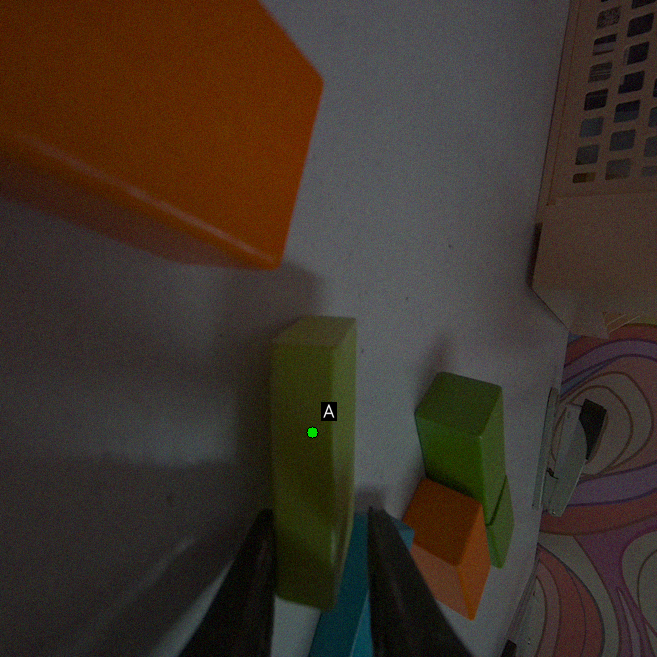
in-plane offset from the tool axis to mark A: 0.2cm left, 3.0cm up.
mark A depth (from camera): 8.2cm.
